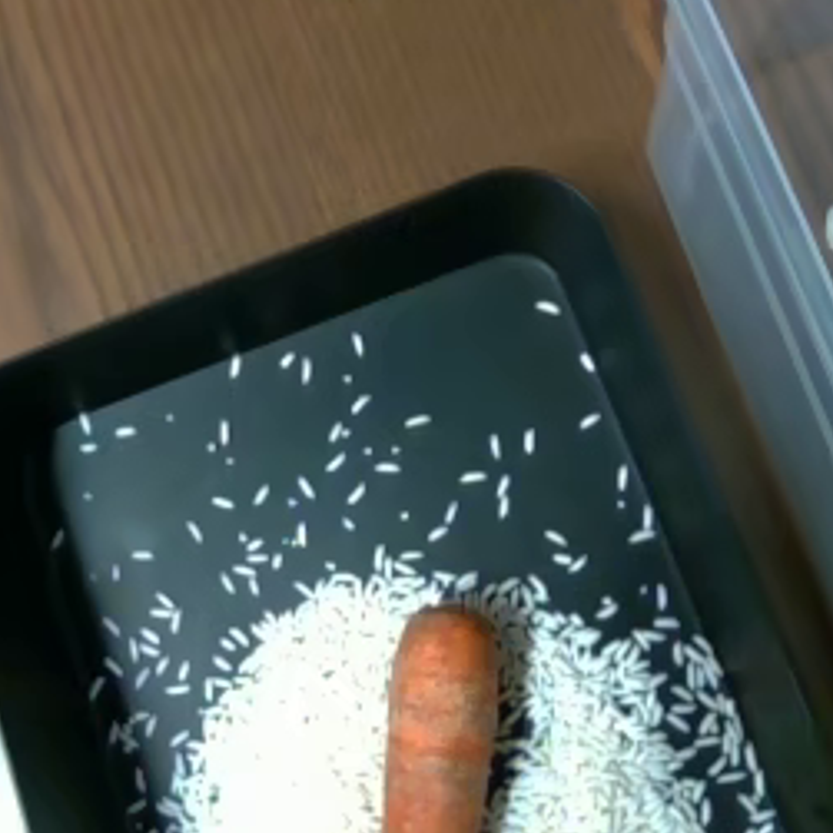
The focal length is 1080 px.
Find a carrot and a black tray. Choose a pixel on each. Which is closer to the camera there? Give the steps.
Carrot: at (446, 681), depth ≈ 26.6 cm
Black tray: at (429, 280), depth ≈ 31.0 cm
Comparison: 26.6 < 31.0
Closer: carrot
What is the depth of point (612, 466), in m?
0.30
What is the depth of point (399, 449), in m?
0.30
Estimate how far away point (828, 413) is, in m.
0.21
